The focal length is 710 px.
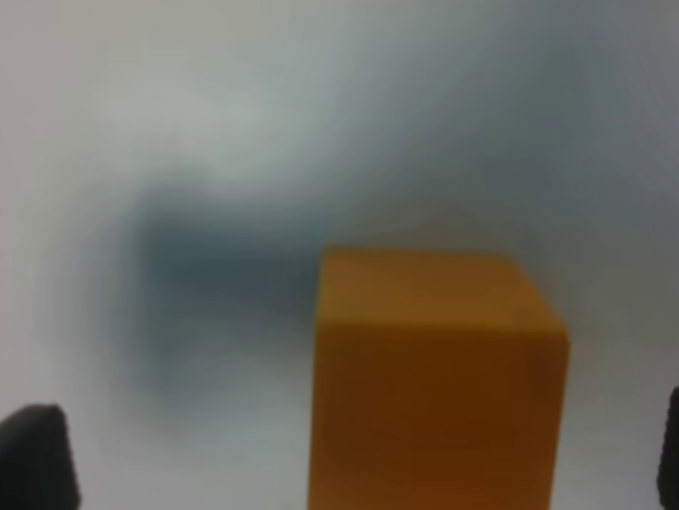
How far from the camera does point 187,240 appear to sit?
15.9 centimetres

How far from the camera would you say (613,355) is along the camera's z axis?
0.532 feet

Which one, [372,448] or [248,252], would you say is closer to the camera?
[372,448]

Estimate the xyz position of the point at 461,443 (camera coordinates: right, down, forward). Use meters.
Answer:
(0.020, 0.031, 0.119)

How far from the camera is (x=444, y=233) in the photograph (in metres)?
0.157

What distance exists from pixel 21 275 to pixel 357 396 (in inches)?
3.49

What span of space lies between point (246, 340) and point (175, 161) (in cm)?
4.4

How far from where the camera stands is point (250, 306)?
0.163 m

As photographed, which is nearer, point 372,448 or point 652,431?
point 372,448

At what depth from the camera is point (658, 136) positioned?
149 millimetres

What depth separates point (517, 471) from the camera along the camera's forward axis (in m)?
0.120

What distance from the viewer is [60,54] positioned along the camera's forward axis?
14.9 cm

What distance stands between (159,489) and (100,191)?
0.074m

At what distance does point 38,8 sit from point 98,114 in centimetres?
2.4

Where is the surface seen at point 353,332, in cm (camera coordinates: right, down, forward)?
(0.2, 1.3, 11.5)

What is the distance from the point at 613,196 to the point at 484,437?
65 mm

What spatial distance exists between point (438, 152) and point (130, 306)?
7.8 cm

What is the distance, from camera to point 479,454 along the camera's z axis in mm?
119

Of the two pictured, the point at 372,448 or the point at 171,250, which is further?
the point at 171,250

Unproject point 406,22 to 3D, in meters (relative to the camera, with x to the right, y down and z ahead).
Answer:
(0.014, -0.047, 0.145)

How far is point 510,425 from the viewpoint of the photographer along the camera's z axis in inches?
4.66
